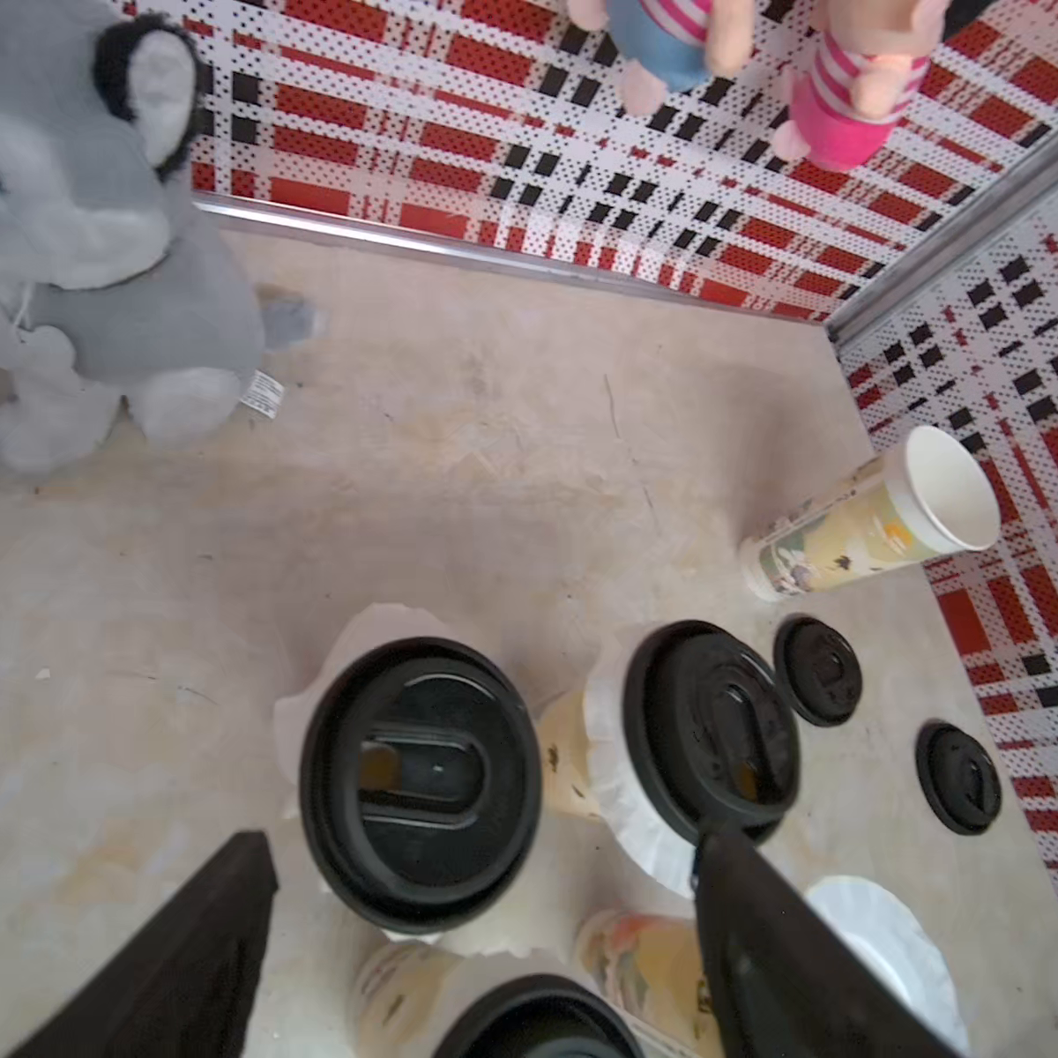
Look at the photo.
Depth reading at the black lid at column 422, row 773?
Options: 36.1 cm | 65.8 cm | 10.9 cm | 19.8 cm
=> 19.8 cm
Checking: how far is the cup at column 916, row 509 from my camera right now?
Options: 84.3 cm | 39.6 cm
=> 39.6 cm
How wide is the black lid at column 422, row 773 from the gripper's point of view?
Options: 17.4 cm | 37.5 cm | 8.1 cm | 3.8 cm
=> 8.1 cm
